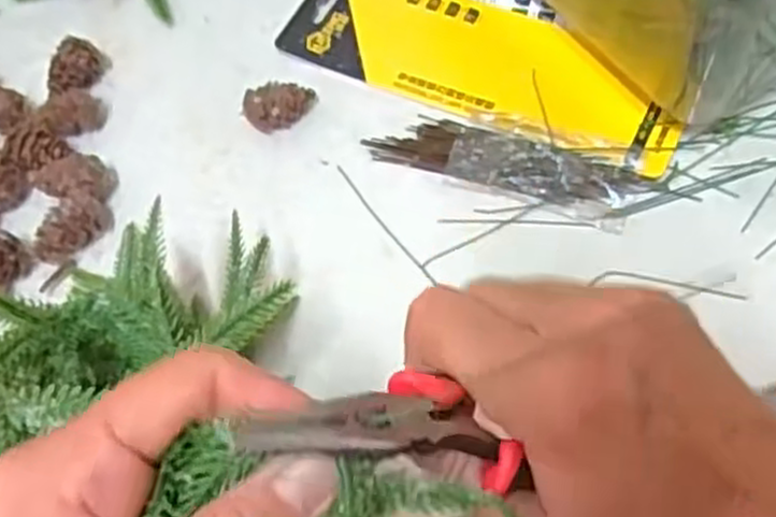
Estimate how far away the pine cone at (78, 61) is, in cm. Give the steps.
Edges: (49, 64), (109, 64)
Real size ≈ 3.2 cm
Apparent size = 109 − 49 = 60 px
Focal length ≈ 820 px
Distance from the camera = focal length × real size / apparent size = 820 × 3.2 / 60 = 43.7 cm
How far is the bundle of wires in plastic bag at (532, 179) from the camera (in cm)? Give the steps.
Edges: (362, 141), (621, 218)
Real size ≈ 13.2 cm
Apparent size = √((621 − 362)² + (218 − 141)²) = 270 px
Distance from the camera = focal length × real size / apparent size = 820 × 13.2 / 270 = 40.1 cm
